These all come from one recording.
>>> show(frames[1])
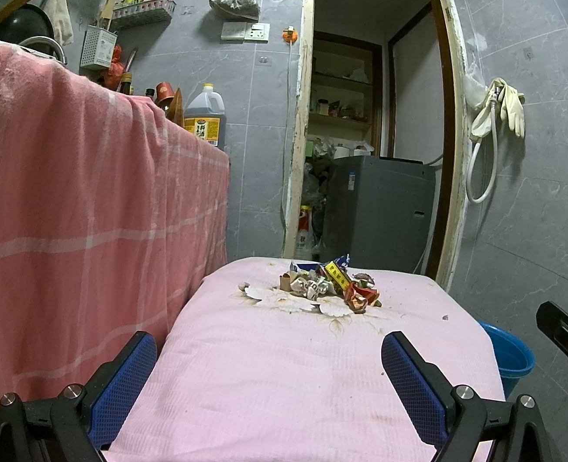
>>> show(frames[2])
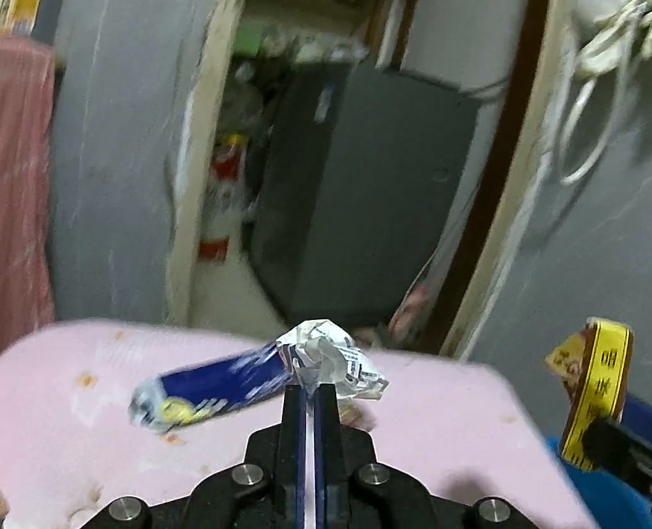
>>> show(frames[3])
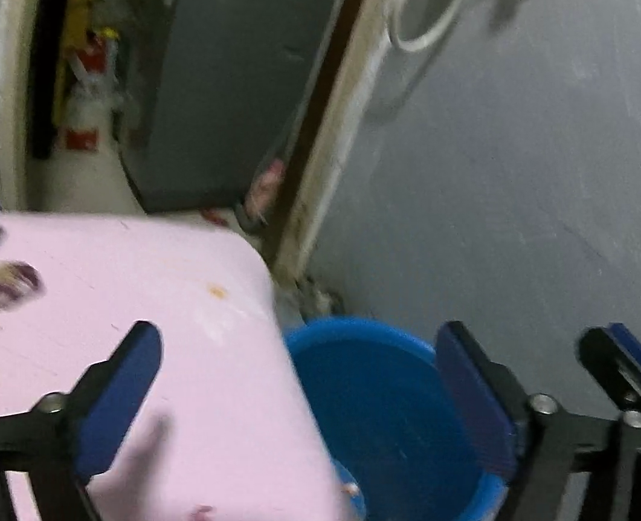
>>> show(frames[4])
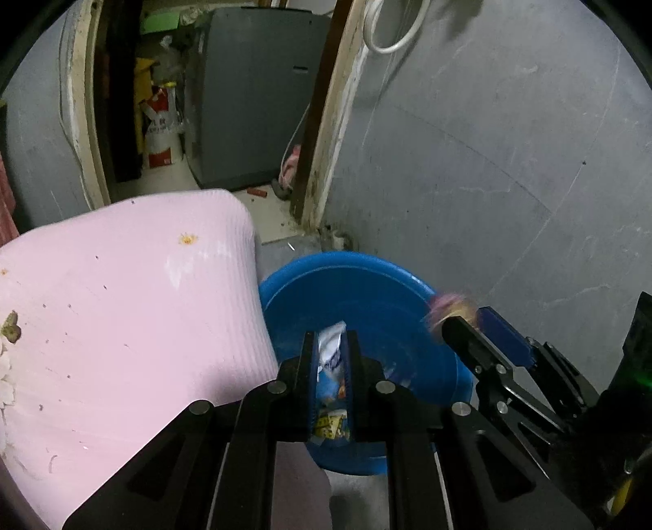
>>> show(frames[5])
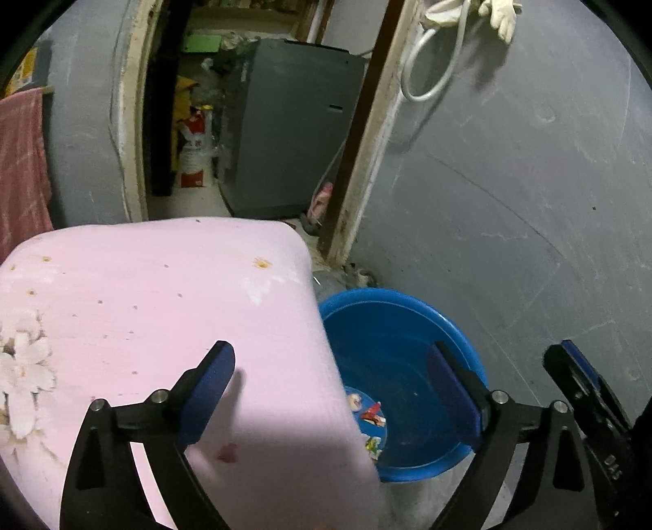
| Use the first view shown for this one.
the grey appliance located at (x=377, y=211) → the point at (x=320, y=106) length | 1222 millimeters |
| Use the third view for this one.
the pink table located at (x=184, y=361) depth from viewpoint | 193 millimeters |
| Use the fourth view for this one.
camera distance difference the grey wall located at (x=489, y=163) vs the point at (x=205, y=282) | 284 millimeters |
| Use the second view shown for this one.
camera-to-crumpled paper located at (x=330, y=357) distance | 139 millimeters |
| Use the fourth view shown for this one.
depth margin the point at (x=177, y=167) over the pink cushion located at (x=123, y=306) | 1014 millimeters |
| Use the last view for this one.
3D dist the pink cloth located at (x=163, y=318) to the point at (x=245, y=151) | 903 millimeters |
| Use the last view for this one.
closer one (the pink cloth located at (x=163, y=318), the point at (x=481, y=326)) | the pink cloth located at (x=163, y=318) |
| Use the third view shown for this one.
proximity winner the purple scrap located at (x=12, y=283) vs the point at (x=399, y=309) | the purple scrap located at (x=12, y=283) |
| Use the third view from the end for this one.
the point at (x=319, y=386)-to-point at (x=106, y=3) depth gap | 577 millimeters |
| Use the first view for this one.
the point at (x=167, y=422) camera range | 150 millimeters |
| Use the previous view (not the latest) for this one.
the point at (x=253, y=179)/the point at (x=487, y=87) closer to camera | the point at (x=487, y=87) |
